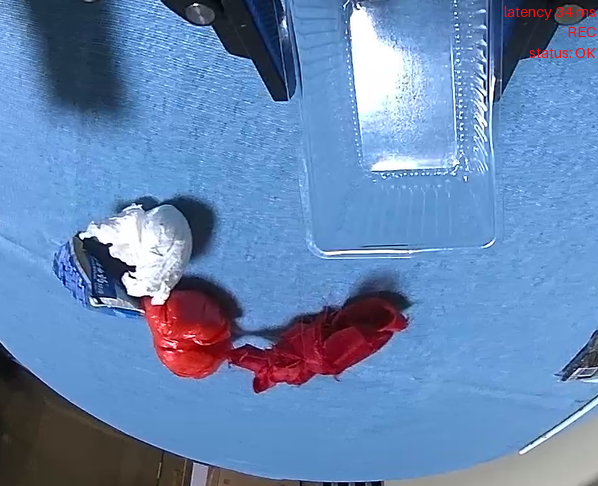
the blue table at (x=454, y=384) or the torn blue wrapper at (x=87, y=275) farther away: the blue table
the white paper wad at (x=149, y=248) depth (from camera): 8 in
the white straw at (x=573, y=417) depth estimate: 16 in
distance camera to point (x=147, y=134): 8 in
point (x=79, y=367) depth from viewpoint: 16 in
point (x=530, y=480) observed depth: 19 in
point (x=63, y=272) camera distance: 11 in
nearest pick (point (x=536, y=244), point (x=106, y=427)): point (x=536, y=244)
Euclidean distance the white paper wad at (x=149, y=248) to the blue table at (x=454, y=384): 11 in
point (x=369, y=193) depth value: 6 in
